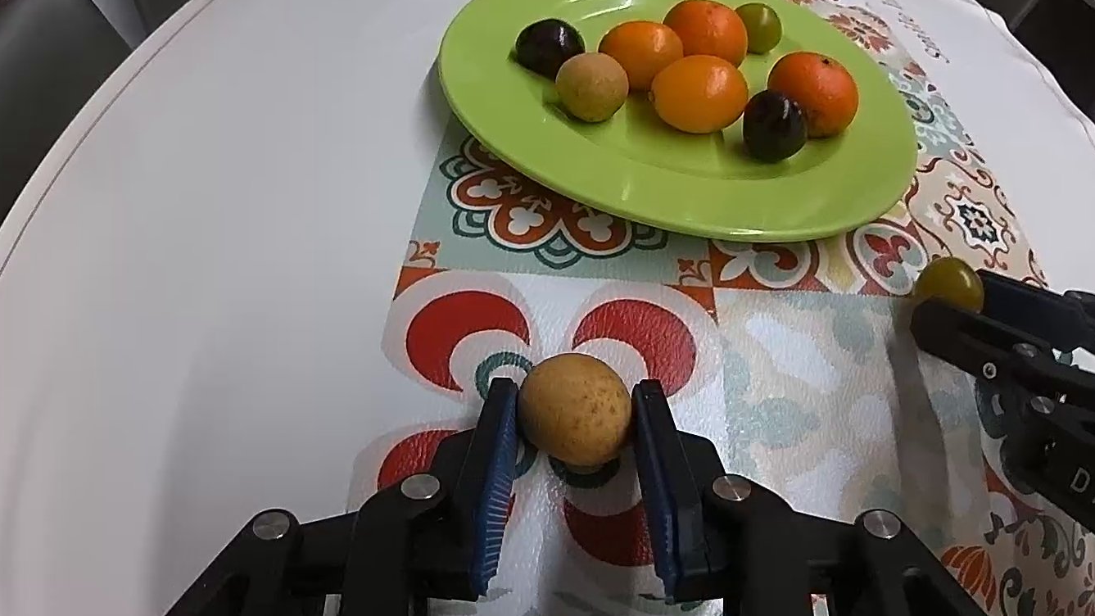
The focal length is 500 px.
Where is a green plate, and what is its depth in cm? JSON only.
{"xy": [637, 169], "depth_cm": 16.4}
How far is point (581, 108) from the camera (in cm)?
17.8
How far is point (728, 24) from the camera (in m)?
0.196
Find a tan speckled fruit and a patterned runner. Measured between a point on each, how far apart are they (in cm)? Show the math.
Tan speckled fruit: at (573, 413), depth: about 10.7 cm
Patterned runner: at (783, 354), depth: about 14.3 cm
Gap in the image plane: about 6.4 cm
Depth gap = 14.3 - 10.7 = 3.6 cm
Total distance = sqrt(gap in the image plane^2 + depth gap^2) = sqrt(6.4^2 + 3.6^2) = 7.3 cm
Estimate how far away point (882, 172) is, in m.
0.169
